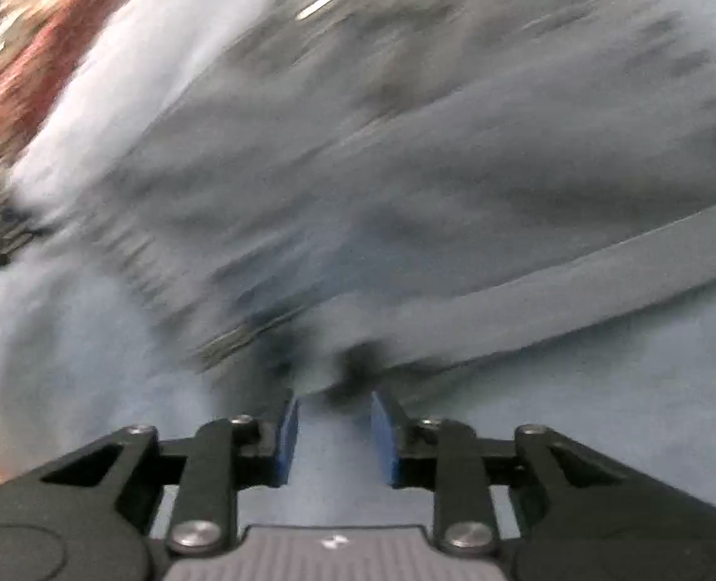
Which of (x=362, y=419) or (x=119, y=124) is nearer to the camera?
(x=362, y=419)

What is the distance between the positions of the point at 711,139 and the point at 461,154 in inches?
5.61

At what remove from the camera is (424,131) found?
0.249 metres

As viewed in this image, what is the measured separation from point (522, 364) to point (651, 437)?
6.8 centimetres

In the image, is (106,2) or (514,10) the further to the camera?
(106,2)

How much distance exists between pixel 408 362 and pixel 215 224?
0.554ft

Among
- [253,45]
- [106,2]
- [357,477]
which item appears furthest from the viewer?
[106,2]

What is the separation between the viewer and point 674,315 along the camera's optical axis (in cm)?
17.1

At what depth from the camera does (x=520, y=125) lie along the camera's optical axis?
0.225 meters

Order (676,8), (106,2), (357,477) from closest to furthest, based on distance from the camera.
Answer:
(357,477) < (676,8) < (106,2)

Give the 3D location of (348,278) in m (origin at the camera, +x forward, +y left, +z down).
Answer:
(0.235, 0.005, -0.006)

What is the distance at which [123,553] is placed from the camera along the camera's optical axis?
4.8 cm

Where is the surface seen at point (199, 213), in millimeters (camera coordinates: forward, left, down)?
(312, 112, -55)

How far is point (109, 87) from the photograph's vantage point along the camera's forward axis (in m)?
0.461

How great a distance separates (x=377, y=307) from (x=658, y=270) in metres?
0.135

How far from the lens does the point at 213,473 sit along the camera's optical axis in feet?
0.235

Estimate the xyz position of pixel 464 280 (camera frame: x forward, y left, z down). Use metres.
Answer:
(0.214, -0.050, -0.005)

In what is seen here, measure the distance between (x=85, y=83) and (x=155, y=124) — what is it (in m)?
0.232

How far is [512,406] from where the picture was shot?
0.184 metres

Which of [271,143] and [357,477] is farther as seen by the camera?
[271,143]

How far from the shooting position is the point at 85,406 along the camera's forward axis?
0.917 ft

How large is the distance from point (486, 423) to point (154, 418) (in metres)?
0.199

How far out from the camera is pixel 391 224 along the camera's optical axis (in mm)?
236
